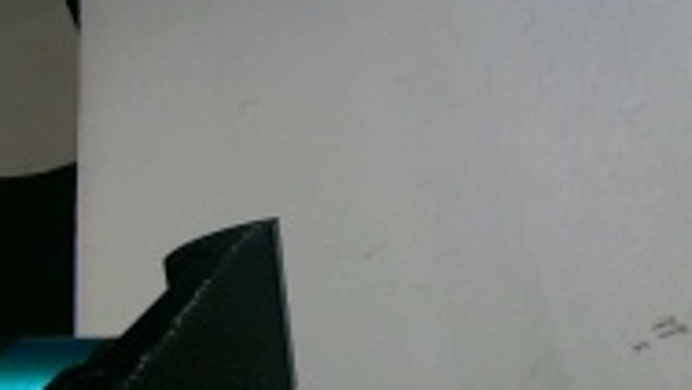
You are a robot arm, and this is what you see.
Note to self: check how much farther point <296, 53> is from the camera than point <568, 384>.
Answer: roughly 0.100 m
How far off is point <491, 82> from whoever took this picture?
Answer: roughly 0.268 m
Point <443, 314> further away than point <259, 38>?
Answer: no
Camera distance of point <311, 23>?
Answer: roughly 0.308 m
